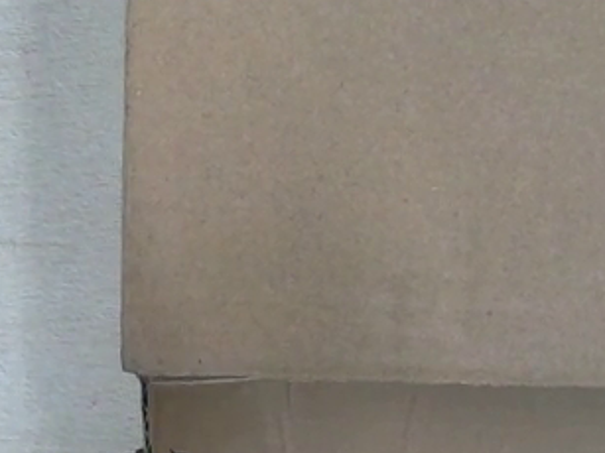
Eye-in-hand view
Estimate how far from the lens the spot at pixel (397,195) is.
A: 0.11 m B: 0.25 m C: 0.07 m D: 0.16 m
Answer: A
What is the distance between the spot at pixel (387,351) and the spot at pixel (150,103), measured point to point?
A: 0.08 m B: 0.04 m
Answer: B
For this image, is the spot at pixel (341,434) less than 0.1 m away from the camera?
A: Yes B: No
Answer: B
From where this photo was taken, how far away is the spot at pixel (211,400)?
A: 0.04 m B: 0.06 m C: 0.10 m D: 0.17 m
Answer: D
